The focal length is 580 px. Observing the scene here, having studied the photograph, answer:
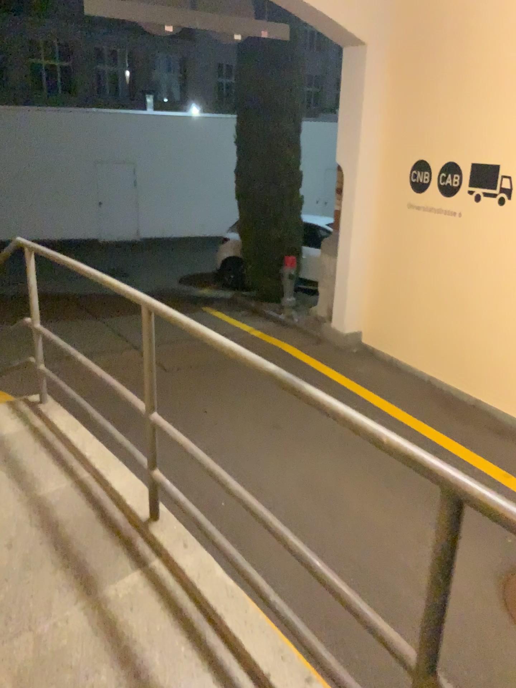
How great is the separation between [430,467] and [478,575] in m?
2.92

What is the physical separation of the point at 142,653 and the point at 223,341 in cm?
98

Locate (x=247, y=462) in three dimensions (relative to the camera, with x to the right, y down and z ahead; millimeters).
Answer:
(-76, 989, 4539)

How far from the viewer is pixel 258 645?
1.77m

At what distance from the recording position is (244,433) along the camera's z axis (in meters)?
4.92

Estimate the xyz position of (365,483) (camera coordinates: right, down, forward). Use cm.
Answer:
(79, 107, 418)

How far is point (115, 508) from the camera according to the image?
240 cm

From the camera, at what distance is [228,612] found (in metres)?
1.90

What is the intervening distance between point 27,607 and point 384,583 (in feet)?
6.71

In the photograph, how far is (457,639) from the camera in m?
3.02

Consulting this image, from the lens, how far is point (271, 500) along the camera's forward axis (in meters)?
4.06

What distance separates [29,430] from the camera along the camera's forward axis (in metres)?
3.02

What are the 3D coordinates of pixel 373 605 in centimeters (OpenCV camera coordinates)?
(61, 141, 304)

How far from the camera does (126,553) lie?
2150 mm

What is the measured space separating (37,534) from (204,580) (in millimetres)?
695

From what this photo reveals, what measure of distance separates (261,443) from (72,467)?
2.28m

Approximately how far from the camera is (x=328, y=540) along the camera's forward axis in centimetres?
363
